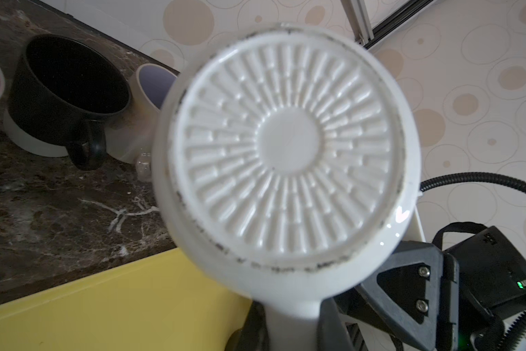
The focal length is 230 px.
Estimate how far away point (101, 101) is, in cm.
28.4
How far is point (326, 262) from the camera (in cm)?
6.1
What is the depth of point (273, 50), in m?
0.074
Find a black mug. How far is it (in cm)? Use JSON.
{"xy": [70, 89], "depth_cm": 27.5}
